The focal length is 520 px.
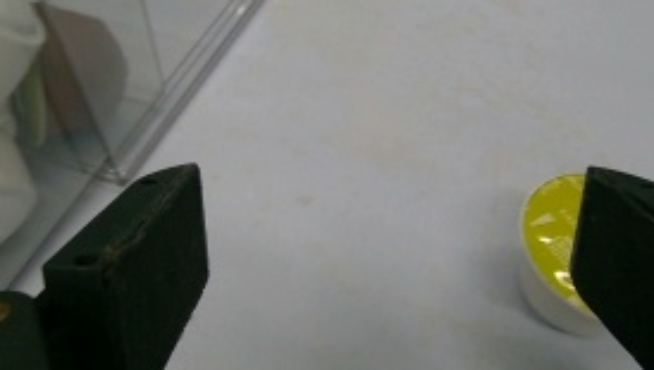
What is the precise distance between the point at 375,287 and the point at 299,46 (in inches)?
5.25

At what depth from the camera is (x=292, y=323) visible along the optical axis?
174 millimetres

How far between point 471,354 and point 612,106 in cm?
15.2

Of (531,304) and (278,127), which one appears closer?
(531,304)

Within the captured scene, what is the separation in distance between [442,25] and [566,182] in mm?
140

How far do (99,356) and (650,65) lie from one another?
0.297m

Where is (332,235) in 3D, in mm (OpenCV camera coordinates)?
(2, 19, 195)

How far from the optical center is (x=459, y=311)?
18.0cm

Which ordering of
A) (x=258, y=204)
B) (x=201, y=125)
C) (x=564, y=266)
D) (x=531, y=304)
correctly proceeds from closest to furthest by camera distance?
(x=564, y=266) < (x=531, y=304) < (x=258, y=204) < (x=201, y=125)

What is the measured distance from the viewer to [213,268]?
0.185 meters

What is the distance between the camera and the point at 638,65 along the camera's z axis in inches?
10.51

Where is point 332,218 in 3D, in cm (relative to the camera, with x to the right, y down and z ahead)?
(0.2, 1.3, 20.0)

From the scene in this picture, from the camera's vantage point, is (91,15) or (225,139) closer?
(91,15)

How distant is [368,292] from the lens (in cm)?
18.2

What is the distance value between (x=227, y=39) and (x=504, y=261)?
16.5 cm

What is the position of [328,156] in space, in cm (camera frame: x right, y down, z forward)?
(0.1, -1.2, 21.8)

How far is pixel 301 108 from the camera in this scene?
23.3cm

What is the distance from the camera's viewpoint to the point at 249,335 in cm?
17.1

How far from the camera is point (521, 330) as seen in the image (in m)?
0.176

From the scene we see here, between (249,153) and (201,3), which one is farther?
(201,3)

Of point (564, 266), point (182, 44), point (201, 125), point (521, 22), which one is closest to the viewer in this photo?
point (564, 266)

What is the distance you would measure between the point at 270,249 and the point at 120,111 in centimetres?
7.3

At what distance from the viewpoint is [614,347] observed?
0.572 feet
